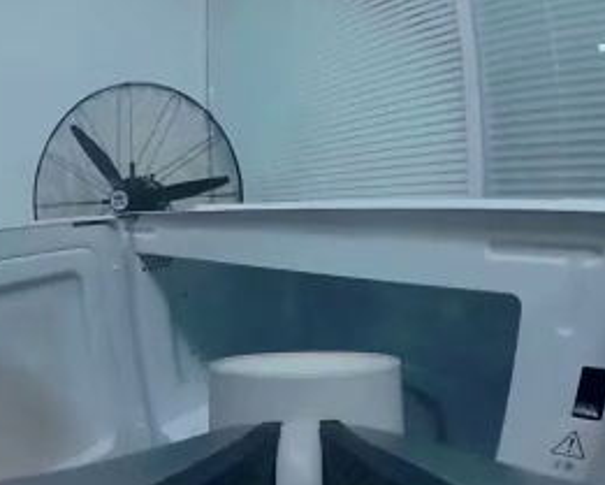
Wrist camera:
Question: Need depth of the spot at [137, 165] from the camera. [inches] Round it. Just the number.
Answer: 44

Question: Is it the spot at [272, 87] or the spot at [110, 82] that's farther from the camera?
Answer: spot at [110, 82]

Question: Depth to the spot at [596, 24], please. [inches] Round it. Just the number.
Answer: 18

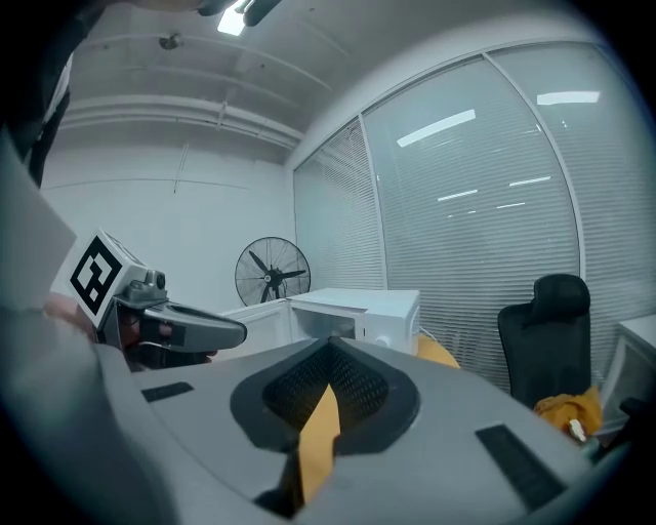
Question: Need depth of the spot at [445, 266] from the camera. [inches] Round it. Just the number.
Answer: 27

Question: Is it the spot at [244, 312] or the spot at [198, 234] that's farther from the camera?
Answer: spot at [198, 234]

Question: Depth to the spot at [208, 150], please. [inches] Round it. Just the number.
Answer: 54

